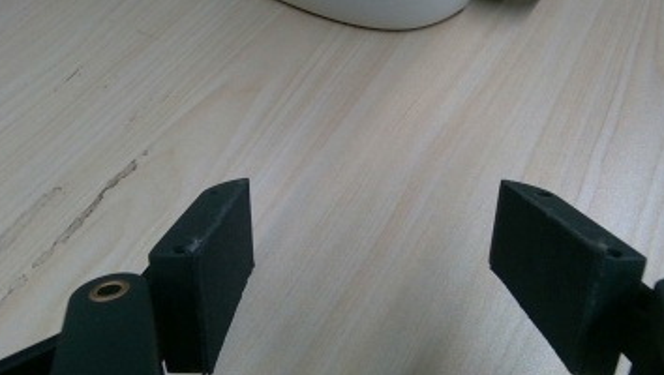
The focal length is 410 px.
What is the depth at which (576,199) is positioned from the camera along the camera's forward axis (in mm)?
161

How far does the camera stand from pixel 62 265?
0.572 ft

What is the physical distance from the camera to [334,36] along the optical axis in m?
0.22

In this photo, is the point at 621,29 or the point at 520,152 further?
the point at 621,29

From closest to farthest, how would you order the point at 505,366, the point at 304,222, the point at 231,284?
the point at 231,284
the point at 505,366
the point at 304,222

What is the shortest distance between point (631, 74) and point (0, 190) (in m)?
0.31

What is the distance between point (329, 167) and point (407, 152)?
3.6cm

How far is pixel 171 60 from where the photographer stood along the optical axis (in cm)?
22.8

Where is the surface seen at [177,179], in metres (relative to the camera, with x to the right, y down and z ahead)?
(-0.071, -0.004, 0.189)

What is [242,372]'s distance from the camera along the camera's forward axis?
145 mm

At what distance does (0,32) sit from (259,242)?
0.24m

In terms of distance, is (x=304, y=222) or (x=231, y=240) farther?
(x=304, y=222)

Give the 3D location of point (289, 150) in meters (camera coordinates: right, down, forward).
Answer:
(-0.020, -0.017, 0.189)

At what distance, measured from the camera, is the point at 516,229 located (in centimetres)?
9.4

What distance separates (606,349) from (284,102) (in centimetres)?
16.6

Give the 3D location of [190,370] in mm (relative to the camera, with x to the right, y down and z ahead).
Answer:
(-26, 33, 75)

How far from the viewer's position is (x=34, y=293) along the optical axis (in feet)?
0.56

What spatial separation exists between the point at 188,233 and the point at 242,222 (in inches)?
0.87

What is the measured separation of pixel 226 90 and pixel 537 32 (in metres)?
0.16

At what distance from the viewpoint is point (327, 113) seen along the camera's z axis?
19.7 cm

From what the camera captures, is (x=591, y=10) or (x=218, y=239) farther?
(x=591, y=10)

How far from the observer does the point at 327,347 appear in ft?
0.48

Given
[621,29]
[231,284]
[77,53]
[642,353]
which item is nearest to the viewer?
[642,353]
